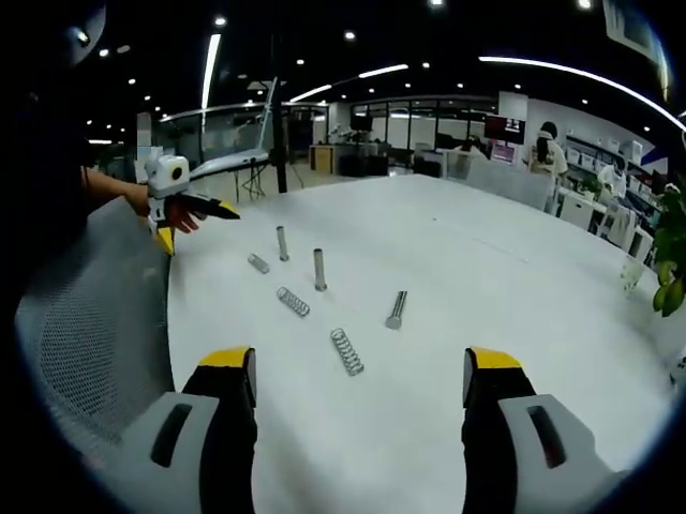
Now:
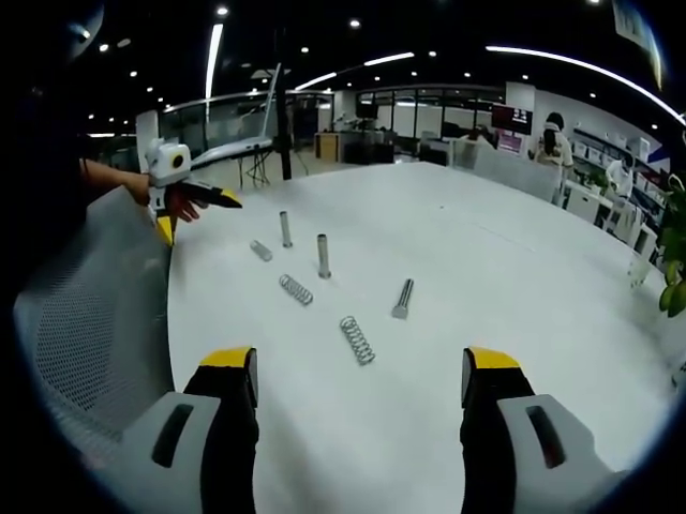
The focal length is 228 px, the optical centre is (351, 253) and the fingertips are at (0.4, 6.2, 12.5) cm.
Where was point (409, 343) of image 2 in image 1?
[403, 352]
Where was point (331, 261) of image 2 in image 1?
[327, 274]
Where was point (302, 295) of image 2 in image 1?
[299, 307]
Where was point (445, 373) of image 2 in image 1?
[439, 381]
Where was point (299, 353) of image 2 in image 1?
[296, 363]
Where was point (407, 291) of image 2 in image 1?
[401, 302]
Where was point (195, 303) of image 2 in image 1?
[195, 313]
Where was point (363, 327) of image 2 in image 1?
[352, 338]
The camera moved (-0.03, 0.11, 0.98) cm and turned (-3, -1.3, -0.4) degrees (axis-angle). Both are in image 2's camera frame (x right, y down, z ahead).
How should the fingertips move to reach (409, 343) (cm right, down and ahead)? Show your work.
In image 1: (403, 352)
Lens distortion: small
Without the rotation = (403, 352) rotated by (3, 1.3, 0.4) degrees = (407, 339)
Disparity in y = 339 − 343 = -4 px, too small to triangulate
Depth ≈ 20.5 cm
Right of the camera ≈ 5.7 cm
Down from the camera ≈ 8.8 cm
Offset = (right, down, depth) − fingertips = (5.7, 8.8, 20.5) − (0.4, 6.2, 12.5) = (5.3, 2.6, 8.0) cm
Would closing now pinch that exact spot? no
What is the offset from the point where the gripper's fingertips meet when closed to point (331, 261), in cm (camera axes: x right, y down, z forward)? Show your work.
In image 1: (327, 274)
Lens distortion: small
Without the rotation = (327, 274) rotated by (3, 1.3, 0.4) degrees = (332, 262)
Disparity in x = 332 − 331 = 1 px, too small to triangulate
Depth ≈ 32.9 cm
Right of the camera = (x − centre x) × depth ÷ focal length = (331 − 351) × 32.9 ÷ 228 = -2.9 cm
Down from the camera = (y − centre y) × depth ÷ focal length = (261 − 253) × 32.9 ÷ 228 = 1.2 cm
Offset = (right, down, depth) − fingertips = (-2.9, 1.2, 32.9) − (0.4, 6.2, 12.5) = (-3.3, -5.0, 20.4) cm
Would closing now pinch that exact spot? no
